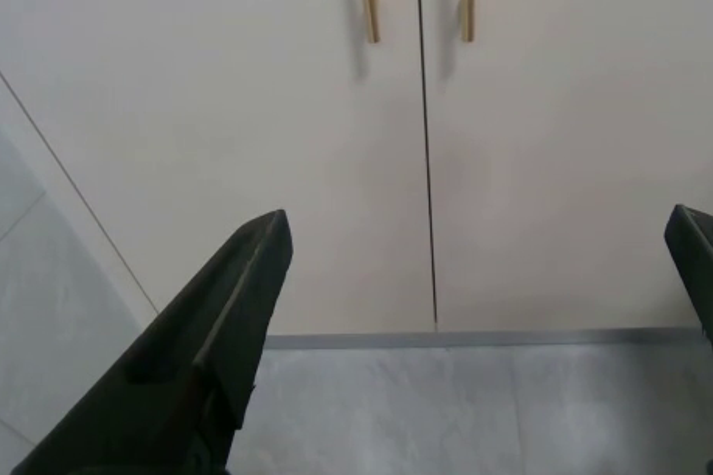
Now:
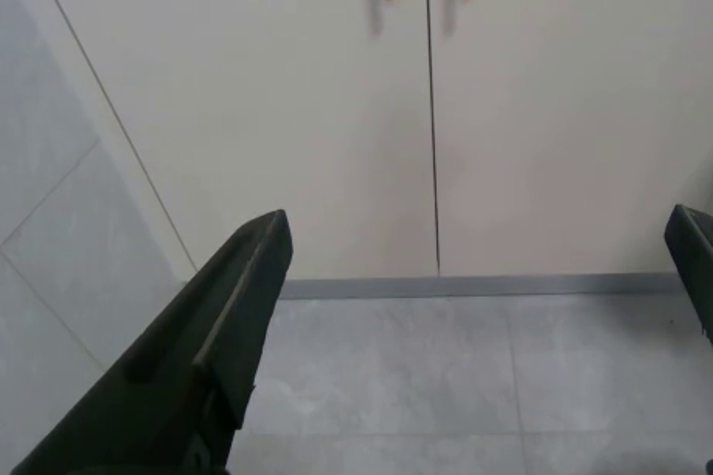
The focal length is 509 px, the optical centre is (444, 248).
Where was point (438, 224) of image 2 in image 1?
[436, 278]
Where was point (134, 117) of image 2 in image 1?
[83, 169]
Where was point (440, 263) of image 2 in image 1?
[437, 316]
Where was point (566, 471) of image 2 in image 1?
out of view
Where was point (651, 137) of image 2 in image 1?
[680, 188]
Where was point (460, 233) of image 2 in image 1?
[461, 287]
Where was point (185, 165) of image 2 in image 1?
[146, 219]
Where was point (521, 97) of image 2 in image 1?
[532, 145]
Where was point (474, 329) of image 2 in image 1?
[476, 385]
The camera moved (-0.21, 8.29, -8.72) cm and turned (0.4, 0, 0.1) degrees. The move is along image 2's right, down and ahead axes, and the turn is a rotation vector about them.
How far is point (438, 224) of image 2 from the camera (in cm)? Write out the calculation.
Same point in image 1: (436, 278)
Lens distortion: small
Corrected for the turn = (436, 278) rotated by (-0.4, 0, -0.1) degrees = (436, 282)
Shift in y = 282 - 224 = 58 px
Pixels from centre = 282 - 248 = 34 px
Depth = (focal length * move down - pixels from centre * move ahead) / shift = (509 * 8.29 - 34 * (-8.72)) / 58 = (4219.61 - (-296.48)) / 58 = 4516.09 / 58 = 77.9 cm
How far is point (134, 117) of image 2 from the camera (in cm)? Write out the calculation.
Same point in image 1: (83, 169)
Lens distortion: small
Corrected for the turn = (83, 169) rotated by (-0.4, 0, -0.1) degrees = (83, 173)
Shift in y = 173 - 117 = 56 px
Pixels from centre = 173 - 248 = -75 px
Depth = (focal length * move down - pixels from centre * move ahead) / shift = (509 * 8.29 - (-75) * (-8.72)) / 56 = (4219.61 - 654) / 56 = 3565.61 / 56 = 63.7 cm
